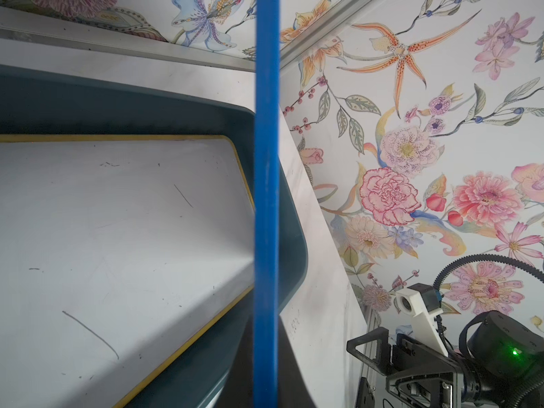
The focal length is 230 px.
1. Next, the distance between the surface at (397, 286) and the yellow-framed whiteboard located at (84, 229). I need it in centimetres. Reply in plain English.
I get 74.6 cm.
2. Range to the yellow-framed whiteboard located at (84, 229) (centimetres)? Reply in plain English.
Somewhere near 19.1 cm.
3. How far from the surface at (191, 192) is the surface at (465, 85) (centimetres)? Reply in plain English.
Somewhere around 56.8 cm.
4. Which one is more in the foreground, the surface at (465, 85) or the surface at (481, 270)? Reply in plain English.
It looks like the surface at (465, 85) is nearer.
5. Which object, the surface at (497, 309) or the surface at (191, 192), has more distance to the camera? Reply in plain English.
The surface at (497, 309) is farther.
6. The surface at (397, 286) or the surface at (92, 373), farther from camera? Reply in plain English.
The surface at (397, 286) is more distant.
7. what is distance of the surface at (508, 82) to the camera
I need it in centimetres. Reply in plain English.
Approximately 44.1 cm.
